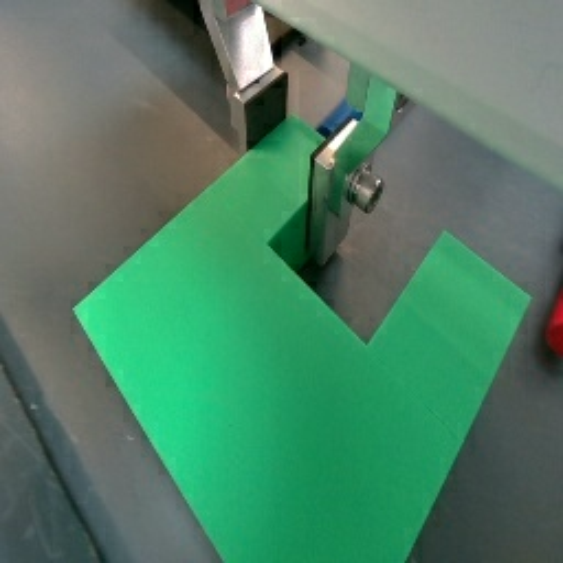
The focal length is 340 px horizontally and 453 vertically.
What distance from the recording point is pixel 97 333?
0.100 meters

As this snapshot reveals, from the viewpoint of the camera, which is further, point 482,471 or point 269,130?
point 269,130

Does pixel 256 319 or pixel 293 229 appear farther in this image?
pixel 293 229

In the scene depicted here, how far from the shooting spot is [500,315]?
10.2 cm

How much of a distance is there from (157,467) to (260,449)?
4.7 cm

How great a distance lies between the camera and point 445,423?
0.089 m

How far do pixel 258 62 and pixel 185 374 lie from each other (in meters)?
0.088

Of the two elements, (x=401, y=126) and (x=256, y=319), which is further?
(x=401, y=126)

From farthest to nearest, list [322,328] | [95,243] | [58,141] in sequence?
[58,141] > [95,243] > [322,328]

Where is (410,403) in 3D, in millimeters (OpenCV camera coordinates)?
(35, 24, 90)

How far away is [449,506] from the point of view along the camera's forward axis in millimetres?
110

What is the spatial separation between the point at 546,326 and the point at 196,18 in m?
0.235

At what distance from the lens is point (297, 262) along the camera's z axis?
141 mm

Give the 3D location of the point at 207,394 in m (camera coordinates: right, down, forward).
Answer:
(-0.018, 0.023, 0.092)

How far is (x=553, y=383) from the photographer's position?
12.7cm

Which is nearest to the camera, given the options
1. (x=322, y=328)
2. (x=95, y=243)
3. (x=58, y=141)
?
(x=322, y=328)

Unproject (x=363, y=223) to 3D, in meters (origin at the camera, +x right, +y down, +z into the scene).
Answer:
(0.041, -0.020, 0.157)

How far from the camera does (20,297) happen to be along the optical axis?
0.458ft

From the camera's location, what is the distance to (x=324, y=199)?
11.7cm

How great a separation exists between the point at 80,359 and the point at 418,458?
11.9 centimetres

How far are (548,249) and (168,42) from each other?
22.5 cm

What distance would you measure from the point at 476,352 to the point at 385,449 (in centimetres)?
3.6

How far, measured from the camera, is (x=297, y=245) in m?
0.134
